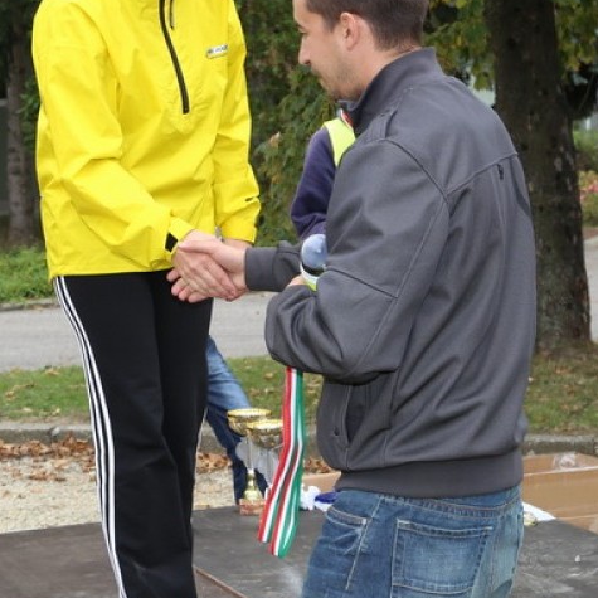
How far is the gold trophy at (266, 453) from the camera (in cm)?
543.4
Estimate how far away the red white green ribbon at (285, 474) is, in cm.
319.1
